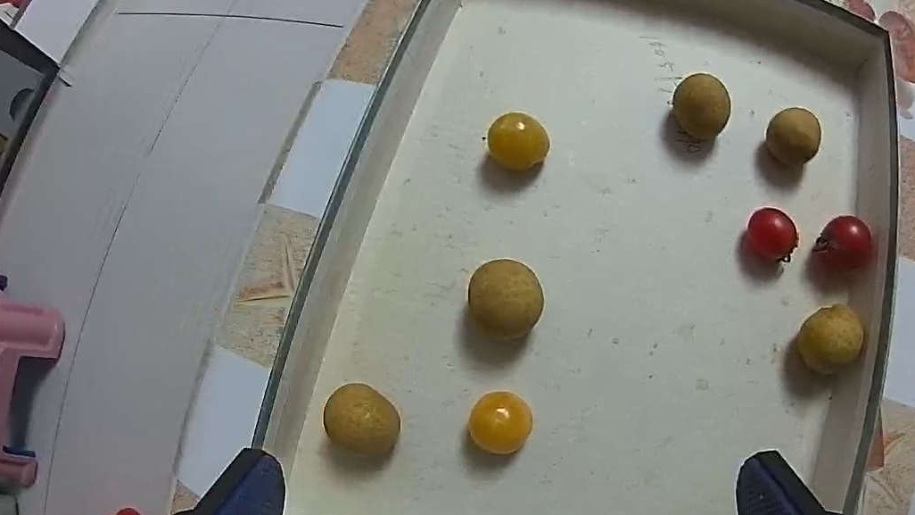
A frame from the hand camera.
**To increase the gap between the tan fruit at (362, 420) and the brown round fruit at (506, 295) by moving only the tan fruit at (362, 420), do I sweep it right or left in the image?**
left

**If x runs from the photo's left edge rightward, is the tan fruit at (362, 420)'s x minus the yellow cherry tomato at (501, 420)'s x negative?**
yes

